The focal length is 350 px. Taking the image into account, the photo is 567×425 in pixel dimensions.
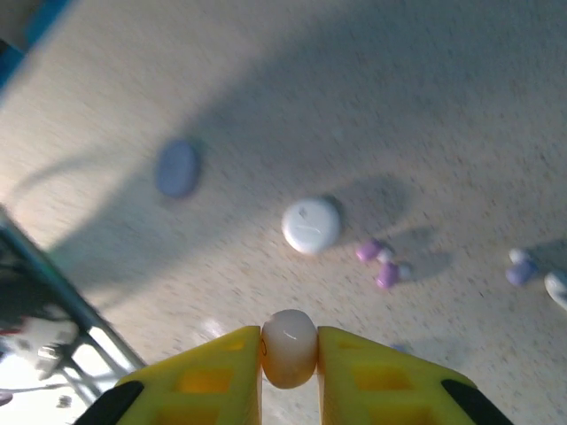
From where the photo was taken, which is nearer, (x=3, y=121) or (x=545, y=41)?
(x=545, y=41)

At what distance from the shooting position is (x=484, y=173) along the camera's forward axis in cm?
28.0

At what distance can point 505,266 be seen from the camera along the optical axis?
0.260 m

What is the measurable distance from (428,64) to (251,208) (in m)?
0.212

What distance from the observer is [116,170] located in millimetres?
393

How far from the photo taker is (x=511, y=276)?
0.813ft

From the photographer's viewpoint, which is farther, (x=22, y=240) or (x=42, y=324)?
(x=22, y=240)

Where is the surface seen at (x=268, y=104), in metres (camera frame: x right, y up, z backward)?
(-0.016, 0.115, -0.356)

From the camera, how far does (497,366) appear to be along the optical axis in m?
0.246

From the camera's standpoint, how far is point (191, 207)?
1.155ft

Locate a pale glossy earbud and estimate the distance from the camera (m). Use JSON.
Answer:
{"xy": [290, 346], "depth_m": 0.083}

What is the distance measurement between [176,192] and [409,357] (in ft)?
0.980

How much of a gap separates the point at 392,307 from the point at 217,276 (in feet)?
0.519

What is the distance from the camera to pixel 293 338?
0.273 feet

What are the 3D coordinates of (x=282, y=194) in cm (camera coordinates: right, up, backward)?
(-0.2, 2.0, -32.7)

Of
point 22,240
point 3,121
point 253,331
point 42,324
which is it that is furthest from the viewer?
point 3,121

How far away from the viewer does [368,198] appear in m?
0.302

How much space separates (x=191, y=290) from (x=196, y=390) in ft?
0.881
